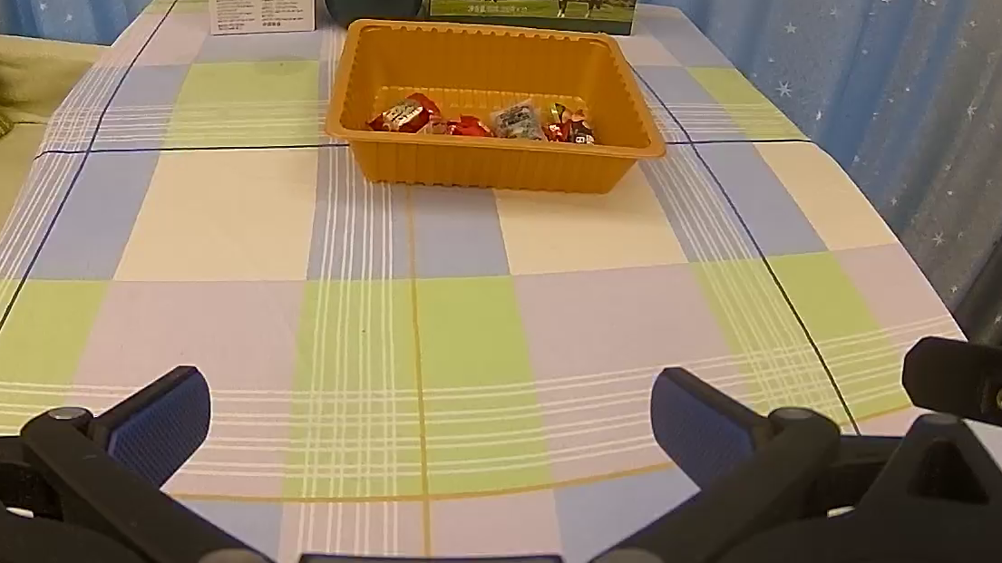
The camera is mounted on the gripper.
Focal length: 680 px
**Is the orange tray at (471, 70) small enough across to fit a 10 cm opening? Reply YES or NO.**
NO

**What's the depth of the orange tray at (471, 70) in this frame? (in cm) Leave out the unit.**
68.3

